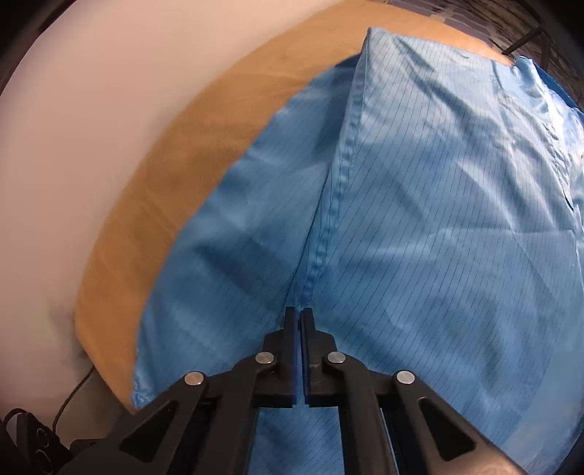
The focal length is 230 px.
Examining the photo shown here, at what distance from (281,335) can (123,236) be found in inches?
6.13

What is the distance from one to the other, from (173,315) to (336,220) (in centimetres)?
11.8

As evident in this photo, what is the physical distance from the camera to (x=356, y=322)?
11.0 cm

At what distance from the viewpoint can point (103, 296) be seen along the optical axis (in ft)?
0.47

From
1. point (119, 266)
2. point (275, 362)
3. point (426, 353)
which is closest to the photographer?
point (275, 362)

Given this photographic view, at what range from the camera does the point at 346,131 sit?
0.417 ft

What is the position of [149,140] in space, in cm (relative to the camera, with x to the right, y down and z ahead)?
(-13.7, -10.7, 16.4)

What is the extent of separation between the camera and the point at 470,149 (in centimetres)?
11.8

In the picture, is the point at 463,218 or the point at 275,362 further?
the point at 463,218

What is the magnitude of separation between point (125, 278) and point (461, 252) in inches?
9.47

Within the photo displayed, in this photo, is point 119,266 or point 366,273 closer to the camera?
point 366,273

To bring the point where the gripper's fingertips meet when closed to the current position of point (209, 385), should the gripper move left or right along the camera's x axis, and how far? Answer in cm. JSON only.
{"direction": "left", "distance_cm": 2.9}

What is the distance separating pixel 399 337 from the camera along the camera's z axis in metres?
0.10

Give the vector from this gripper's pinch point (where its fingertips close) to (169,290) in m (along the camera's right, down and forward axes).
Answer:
(-0.084, -0.010, 0.005)

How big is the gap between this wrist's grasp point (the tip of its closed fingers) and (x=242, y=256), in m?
0.04

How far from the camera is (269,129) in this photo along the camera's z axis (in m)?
0.15

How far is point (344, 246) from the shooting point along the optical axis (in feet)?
0.38

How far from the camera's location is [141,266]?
0.468ft

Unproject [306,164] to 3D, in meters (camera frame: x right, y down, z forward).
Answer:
(0.009, -0.056, 0.137)

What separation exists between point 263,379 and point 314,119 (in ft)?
0.55

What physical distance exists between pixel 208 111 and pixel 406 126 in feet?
0.53

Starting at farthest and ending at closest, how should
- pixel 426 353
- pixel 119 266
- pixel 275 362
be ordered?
pixel 119 266
pixel 426 353
pixel 275 362

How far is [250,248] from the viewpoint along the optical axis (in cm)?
12.9

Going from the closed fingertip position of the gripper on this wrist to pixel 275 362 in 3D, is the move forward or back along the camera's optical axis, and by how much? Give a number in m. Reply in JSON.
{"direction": "back", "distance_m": 0.057}

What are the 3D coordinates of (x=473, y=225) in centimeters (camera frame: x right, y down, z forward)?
(11.8, -1.6, 11.0)

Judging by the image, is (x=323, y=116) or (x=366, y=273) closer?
(x=366, y=273)

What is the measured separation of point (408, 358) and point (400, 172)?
10.7 cm
